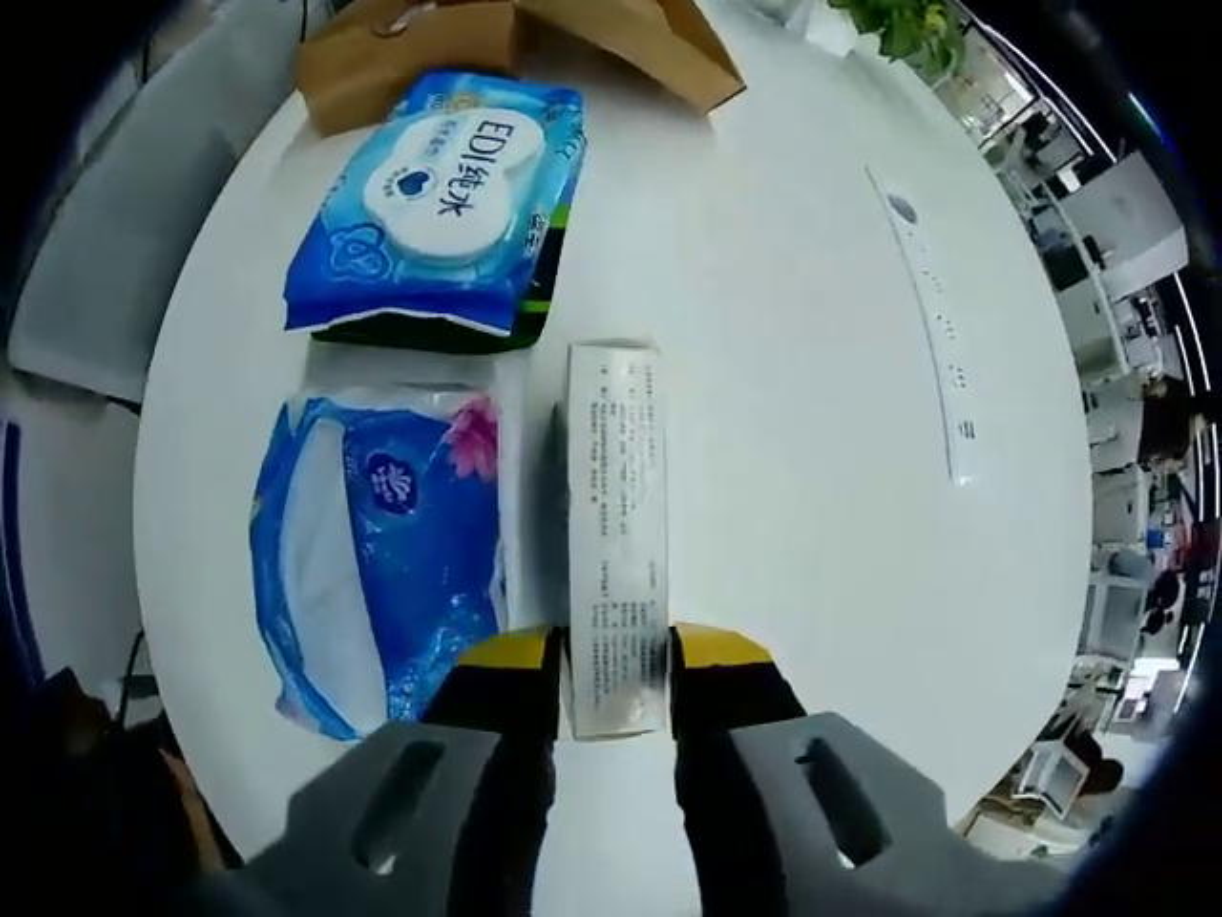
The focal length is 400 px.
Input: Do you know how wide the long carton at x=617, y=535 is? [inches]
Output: 1.1 in.
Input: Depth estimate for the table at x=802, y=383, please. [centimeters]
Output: 19.4 cm.
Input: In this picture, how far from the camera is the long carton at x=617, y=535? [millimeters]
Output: 106 mm.
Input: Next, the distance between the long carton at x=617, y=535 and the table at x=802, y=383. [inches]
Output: 5.7 in.
